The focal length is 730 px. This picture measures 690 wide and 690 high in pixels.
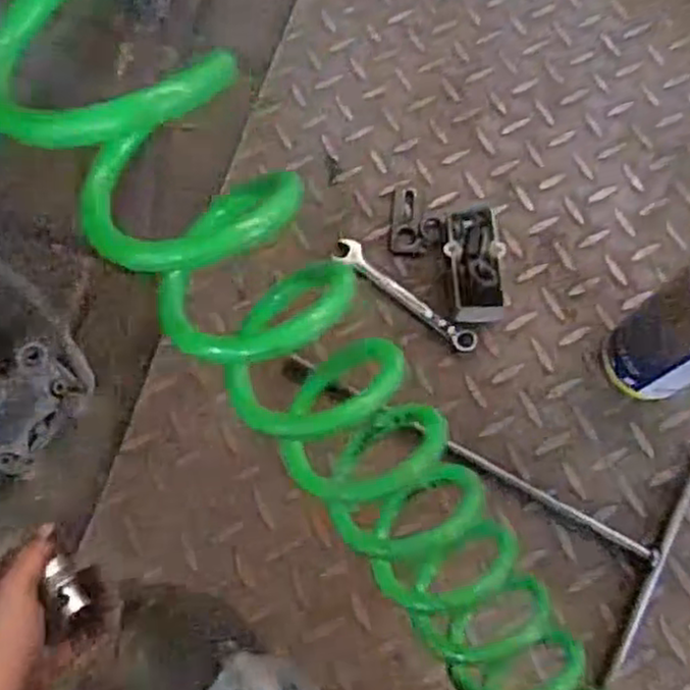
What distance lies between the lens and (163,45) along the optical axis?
67.8 cm

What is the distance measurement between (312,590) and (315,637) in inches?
1.22

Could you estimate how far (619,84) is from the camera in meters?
0.650

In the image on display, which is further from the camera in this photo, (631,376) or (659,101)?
(659,101)

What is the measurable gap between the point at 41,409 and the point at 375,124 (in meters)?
0.366

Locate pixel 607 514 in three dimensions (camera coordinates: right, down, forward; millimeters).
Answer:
(194, 125, 549)

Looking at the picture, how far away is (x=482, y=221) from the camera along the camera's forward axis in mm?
603

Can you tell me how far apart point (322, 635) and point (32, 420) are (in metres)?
0.256

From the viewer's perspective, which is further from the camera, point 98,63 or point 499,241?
point 98,63

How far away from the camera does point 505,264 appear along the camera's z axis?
59.8cm

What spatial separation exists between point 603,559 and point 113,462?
36.2cm

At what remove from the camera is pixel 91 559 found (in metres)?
0.525

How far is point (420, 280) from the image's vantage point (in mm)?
600

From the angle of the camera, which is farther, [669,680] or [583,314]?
[583,314]

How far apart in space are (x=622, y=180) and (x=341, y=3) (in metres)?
0.305

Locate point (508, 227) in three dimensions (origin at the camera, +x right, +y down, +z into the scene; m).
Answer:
(0.135, -0.097, 0.609)

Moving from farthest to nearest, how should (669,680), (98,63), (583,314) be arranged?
1. (98,63)
2. (583,314)
3. (669,680)

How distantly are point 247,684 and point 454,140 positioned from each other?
1.603ft

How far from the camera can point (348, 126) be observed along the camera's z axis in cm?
64.4

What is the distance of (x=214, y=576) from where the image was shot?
528 millimetres

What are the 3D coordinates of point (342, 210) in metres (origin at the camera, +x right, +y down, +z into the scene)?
(-0.002, -0.113, 0.614)

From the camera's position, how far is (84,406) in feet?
1.761

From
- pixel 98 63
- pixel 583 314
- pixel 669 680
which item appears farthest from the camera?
pixel 98 63
